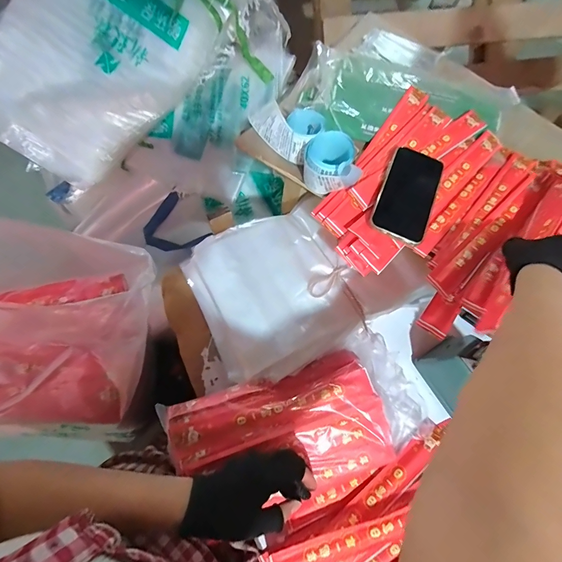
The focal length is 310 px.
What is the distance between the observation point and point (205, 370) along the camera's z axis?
47.3 centimetres

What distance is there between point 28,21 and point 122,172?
35.6 centimetres

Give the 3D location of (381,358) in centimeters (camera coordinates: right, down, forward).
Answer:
(14.8, 11.5, 46.3)

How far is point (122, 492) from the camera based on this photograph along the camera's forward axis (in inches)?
13.44

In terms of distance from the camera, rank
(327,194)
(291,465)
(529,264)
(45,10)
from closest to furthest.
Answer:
(529,264), (291,465), (327,194), (45,10)

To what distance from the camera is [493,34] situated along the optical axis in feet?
2.882

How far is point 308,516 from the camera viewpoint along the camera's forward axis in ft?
1.350

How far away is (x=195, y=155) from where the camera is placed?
0.725m

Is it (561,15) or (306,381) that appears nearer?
(306,381)

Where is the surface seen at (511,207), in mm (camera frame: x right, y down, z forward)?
(329, -105, 447)

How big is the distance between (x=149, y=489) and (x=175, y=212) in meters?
0.565

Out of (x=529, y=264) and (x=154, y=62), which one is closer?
(x=529, y=264)

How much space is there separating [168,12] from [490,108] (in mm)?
680

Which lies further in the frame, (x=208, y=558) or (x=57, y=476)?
(x=208, y=558)

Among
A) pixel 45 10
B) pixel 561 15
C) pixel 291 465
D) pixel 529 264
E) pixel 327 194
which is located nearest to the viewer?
pixel 529 264

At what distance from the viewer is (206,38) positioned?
68.8cm

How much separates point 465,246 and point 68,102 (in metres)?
0.868

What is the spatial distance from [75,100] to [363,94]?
64.7 centimetres

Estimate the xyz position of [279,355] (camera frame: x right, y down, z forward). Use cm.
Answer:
(-0.2, 10.2, 43.0)

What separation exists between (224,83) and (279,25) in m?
0.227

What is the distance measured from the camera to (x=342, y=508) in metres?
0.413

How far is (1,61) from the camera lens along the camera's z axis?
69.1 centimetres
